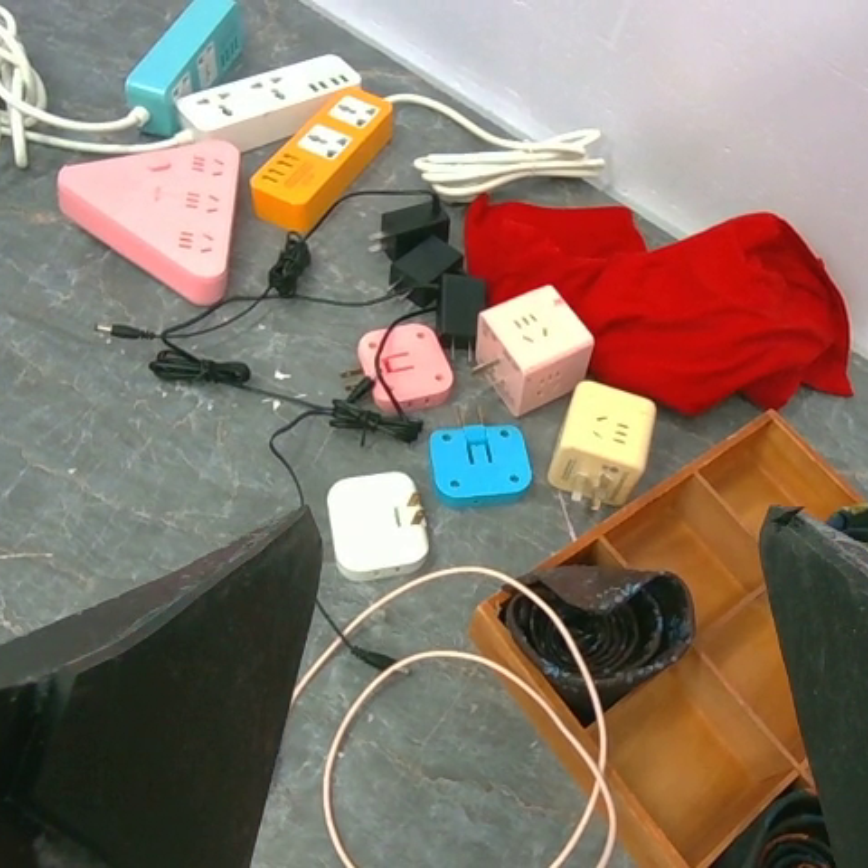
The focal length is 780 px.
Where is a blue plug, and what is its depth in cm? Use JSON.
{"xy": [480, 456], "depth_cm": 52.2}
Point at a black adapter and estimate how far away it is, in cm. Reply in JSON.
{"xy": [463, 290], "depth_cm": 57.3}
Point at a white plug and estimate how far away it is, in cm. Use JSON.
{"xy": [373, 501], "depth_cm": 48.8}
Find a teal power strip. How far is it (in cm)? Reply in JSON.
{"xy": [192, 58], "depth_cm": 64.5}
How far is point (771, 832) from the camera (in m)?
0.373
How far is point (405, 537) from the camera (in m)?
0.479
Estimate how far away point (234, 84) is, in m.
0.664
